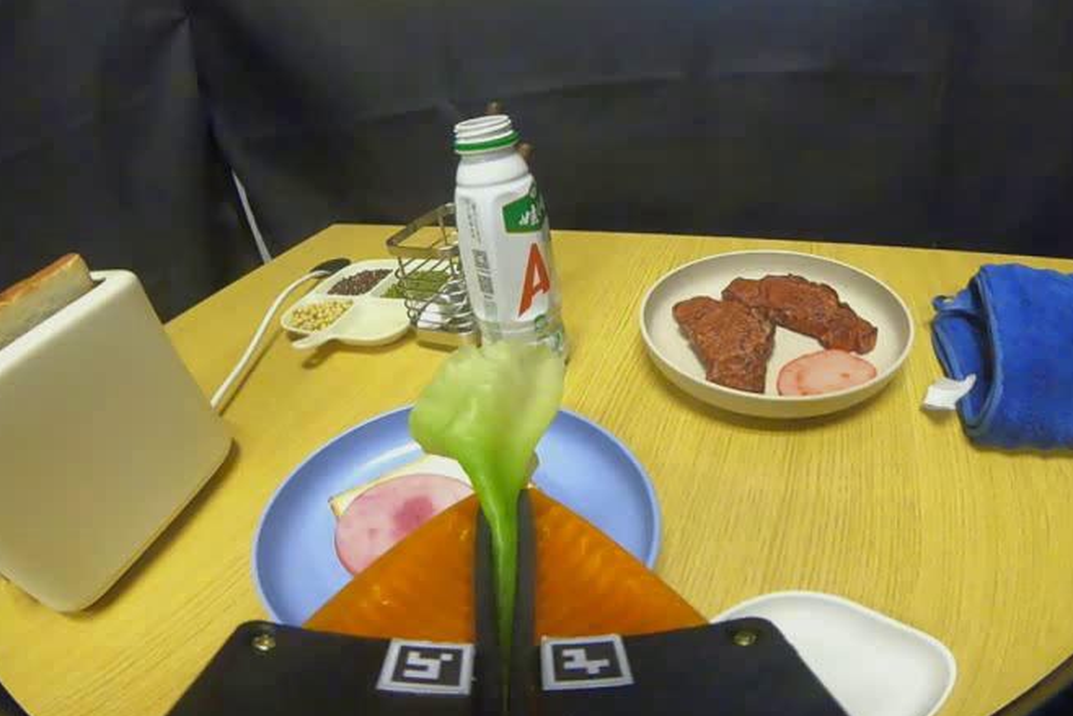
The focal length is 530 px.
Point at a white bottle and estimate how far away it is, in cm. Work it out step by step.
Location: (509, 243)
Edge pixels: (459, 245), (551, 231)
Size in the image = √((551 - 459)² + (245 - 231)²) = 93 px
True size ≈ 6.0 cm
Depth = focal length · true size / size in the image = 530 · 6.0 / 93 = 34.2 cm
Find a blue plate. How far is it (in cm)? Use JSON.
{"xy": [607, 475], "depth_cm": 26.6}
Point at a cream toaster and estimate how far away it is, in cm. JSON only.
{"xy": [69, 449], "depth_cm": 20.9}
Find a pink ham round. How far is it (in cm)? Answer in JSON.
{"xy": [390, 517], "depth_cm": 24.6}
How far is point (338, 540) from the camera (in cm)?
23.4
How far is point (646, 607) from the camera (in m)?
0.08
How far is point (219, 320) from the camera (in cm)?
57.2
